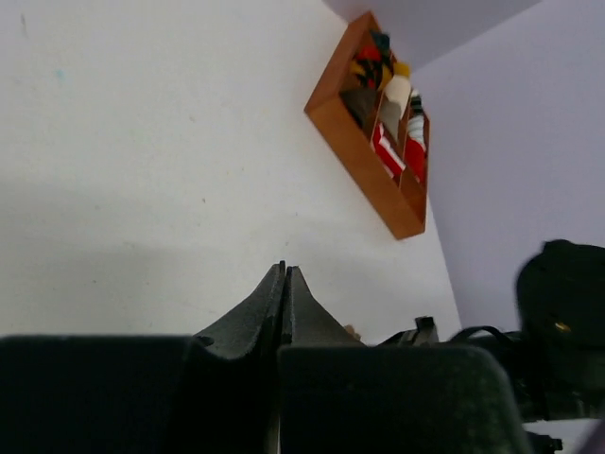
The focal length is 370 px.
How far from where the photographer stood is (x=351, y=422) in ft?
0.098

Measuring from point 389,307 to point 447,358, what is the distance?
19.93 inches

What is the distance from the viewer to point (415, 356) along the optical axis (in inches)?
1.31

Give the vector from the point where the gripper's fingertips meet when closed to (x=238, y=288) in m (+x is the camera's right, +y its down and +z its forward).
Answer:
(-0.047, 0.032, 0.162)

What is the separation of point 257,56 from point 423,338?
0.354m

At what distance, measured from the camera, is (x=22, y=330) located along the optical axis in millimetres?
189

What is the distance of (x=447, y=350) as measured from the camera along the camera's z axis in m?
0.034

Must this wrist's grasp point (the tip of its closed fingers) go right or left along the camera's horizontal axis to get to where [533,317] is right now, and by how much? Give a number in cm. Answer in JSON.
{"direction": "right", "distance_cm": 11.9}

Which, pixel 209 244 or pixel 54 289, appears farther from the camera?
pixel 209 244

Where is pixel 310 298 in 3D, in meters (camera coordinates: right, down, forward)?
(0.003, 0.020, 0.107)

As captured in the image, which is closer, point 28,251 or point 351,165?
point 28,251

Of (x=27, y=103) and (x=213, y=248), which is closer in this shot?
(x=27, y=103)

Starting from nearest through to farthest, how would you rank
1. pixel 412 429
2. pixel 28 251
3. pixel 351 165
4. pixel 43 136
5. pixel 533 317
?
1. pixel 412 429
2. pixel 533 317
3. pixel 28 251
4. pixel 43 136
5. pixel 351 165

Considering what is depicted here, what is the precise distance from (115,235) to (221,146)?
0.138 meters

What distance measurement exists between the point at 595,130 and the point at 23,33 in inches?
32.53

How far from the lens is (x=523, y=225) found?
0.717 meters

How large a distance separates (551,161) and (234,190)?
0.653 meters

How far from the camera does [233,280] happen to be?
0.309 m

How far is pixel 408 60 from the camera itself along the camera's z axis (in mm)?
848

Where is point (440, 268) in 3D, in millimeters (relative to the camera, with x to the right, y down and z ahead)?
(276, 77, 732)

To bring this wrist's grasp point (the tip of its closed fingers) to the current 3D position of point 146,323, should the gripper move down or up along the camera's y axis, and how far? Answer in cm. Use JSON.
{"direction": "down", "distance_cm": 4.4}

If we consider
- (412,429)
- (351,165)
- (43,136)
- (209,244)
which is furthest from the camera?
(351,165)

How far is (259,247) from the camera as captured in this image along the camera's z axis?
34.5 centimetres

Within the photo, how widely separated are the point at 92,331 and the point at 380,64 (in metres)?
0.505

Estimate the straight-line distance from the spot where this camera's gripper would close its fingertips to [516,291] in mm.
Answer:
125

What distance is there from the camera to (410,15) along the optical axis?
71.9 cm

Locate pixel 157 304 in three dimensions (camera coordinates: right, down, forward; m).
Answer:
(-0.098, 0.051, 0.251)
